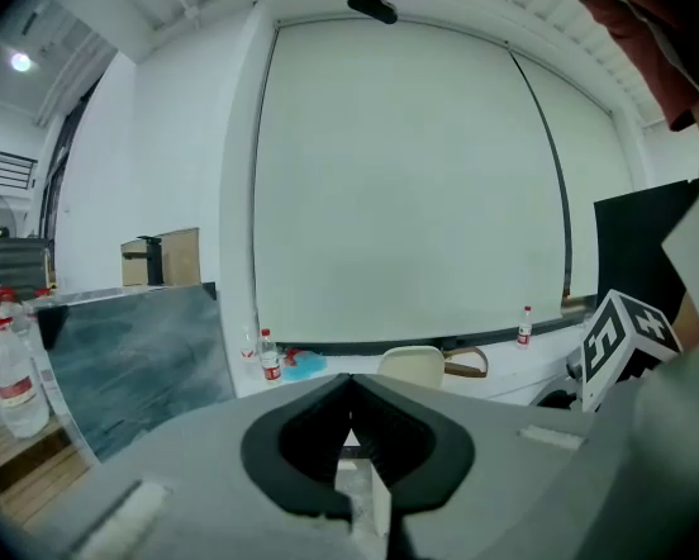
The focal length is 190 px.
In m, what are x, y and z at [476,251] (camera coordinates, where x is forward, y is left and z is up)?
(0.804, -0.599, 0.135)

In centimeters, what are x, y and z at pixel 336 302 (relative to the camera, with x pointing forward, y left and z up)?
(81.4, 5.7, -9.5)

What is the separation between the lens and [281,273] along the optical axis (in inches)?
31.66

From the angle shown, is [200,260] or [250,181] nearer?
[200,260]

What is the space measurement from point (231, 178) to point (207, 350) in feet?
2.088

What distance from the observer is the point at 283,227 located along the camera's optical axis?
792 mm

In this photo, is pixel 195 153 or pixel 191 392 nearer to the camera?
pixel 191 392

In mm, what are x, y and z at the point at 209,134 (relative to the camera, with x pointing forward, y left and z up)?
(563, 570, 599)

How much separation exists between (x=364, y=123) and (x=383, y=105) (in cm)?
15.9

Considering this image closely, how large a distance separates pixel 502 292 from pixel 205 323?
4.137 feet

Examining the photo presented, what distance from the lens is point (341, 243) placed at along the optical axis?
2.622 ft

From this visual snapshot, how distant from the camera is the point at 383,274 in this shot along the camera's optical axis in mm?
808

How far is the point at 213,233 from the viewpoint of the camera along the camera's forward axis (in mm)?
582

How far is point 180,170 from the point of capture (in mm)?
573

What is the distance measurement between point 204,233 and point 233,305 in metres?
0.291

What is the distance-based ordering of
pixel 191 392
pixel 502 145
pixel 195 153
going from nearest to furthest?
pixel 191 392, pixel 195 153, pixel 502 145

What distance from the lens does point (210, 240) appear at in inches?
22.95

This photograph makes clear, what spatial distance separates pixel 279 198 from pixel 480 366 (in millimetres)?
1196

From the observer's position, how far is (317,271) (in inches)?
31.72

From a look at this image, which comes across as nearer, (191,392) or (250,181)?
(191,392)

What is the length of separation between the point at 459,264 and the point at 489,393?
56.8 cm

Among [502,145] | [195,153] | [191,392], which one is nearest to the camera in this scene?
[191,392]

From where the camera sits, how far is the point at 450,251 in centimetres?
80.3
